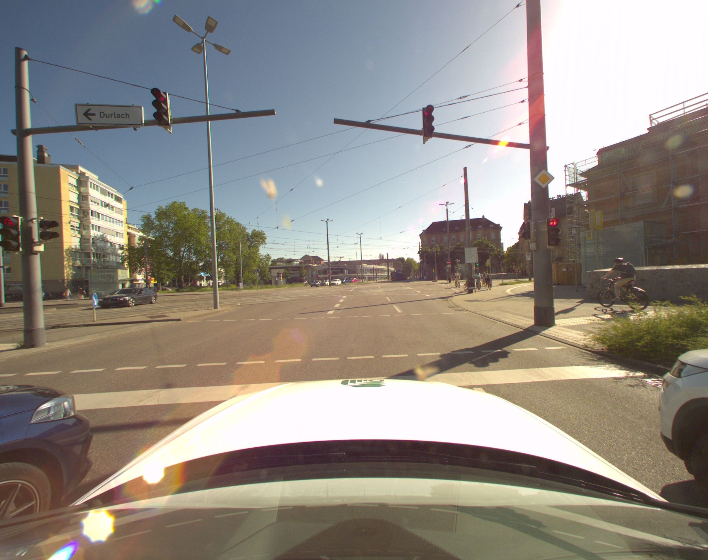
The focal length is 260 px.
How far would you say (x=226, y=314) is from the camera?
12442 millimetres

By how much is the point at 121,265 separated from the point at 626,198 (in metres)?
78.0

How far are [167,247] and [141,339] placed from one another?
61.0 m

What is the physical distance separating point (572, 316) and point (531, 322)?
170 cm

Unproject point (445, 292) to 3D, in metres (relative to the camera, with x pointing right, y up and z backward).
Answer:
(7.98, -1.25, -24.35)

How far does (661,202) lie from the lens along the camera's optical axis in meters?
22.0

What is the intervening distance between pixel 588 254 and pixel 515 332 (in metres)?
18.0

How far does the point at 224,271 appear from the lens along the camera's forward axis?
76826mm

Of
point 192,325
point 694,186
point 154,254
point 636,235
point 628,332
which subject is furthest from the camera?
point 154,254

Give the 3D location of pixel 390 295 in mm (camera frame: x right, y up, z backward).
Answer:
(2597, -1420, -22012)

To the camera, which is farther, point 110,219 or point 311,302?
point 110,219

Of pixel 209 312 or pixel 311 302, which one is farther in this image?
pixel 311 302

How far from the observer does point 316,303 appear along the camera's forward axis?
17294mm

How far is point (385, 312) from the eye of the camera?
11892 millimetres

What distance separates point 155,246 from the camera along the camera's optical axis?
198 feet

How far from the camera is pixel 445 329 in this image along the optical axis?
7.77 meters

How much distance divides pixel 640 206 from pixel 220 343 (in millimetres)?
33480

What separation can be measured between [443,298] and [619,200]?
20.9 m

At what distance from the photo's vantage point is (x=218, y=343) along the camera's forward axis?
6591mm

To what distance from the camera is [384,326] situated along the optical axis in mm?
8481

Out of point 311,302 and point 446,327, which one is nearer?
point 446,327

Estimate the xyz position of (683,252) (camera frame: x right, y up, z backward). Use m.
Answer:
(26.07, 2.05, -21.30)

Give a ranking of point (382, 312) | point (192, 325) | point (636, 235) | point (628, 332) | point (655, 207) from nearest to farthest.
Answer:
point (628, 332) → point (192, 325) → point (382, 312) → point (636, 235) → point (655, 207)
